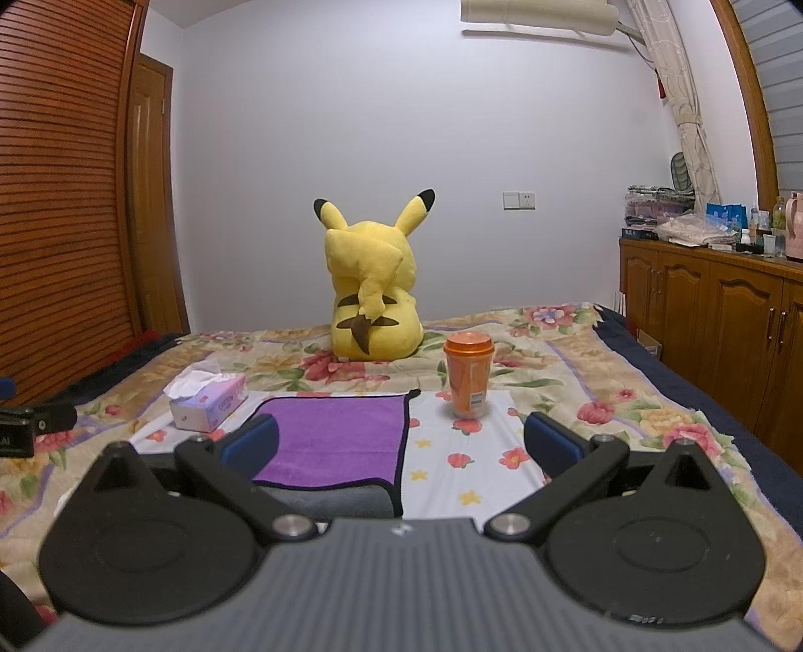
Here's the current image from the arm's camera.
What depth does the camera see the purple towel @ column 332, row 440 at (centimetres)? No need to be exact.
55cm.
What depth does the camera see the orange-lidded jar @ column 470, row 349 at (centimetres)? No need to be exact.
56cm.
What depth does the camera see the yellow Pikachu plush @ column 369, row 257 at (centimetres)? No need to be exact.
85cm.
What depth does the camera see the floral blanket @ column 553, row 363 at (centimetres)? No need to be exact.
82cm.
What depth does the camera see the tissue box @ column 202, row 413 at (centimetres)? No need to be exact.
56cm.
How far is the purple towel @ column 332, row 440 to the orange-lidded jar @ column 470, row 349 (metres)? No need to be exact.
0.25m.
